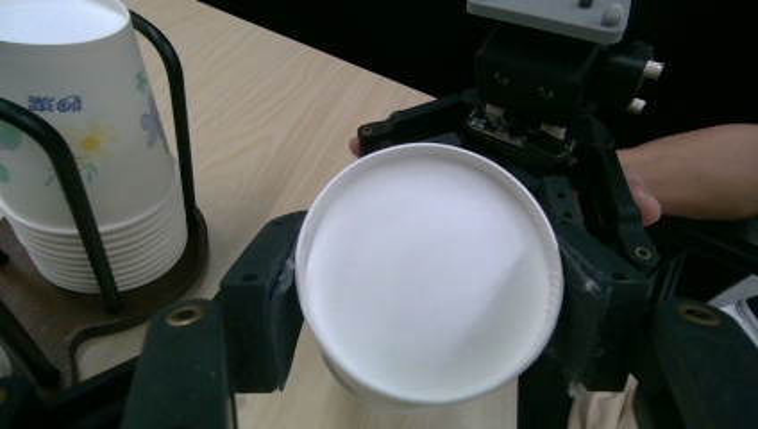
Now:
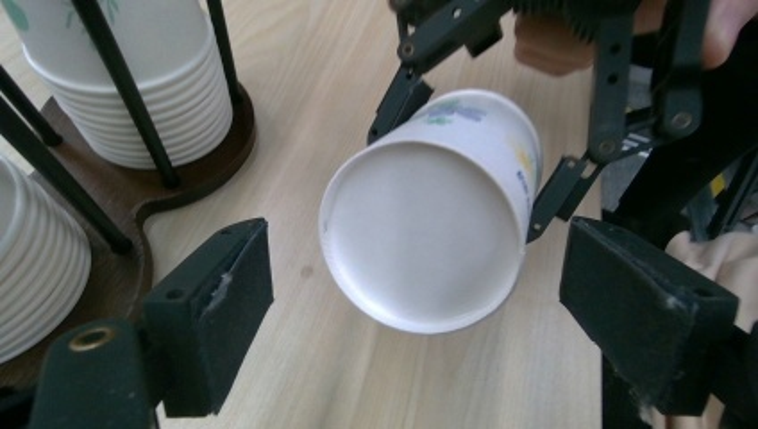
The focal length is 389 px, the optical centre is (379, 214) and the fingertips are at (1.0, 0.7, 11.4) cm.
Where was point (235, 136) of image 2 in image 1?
[185, 262]
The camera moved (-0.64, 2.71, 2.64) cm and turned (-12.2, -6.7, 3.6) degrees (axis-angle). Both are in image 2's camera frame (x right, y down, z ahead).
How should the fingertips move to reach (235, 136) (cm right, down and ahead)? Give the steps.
Same point in image 1: (185, 262)
Lens distortion: small
Without the rotation = (185, 262) rotated by (12.2, 6.7, -3.6) degrees = (241, 189)
Parallax in y = 189 − 136 = 53 px
Pixels from centre = 189 − 214 = -25 px
Depth = (focal length × move down − pixels from centre × move ahead) / parallax = (389 × 2.71 − (-25) × 2.64) / 53 = (1054.19 − (-66)) / 53 = 1120.19 / 53 = 21.1 cm
Right of the camera = (x − centre x) × depth / focal length = (235 − 379) × 21.1 / 389 = -7.8 cm
Down from the camera = (y − centre y) × depth / focal length = (136 − 214) × 21.1 / 389 = -4.2 cm
Offset = (right, down, depth) − fingertips = (-7.8, -4.2, 21.1) − (1.0, 0.7, 11.4) = (-8.8, -4.9, 9.7) cm
Is that point where the fingertips would close? no
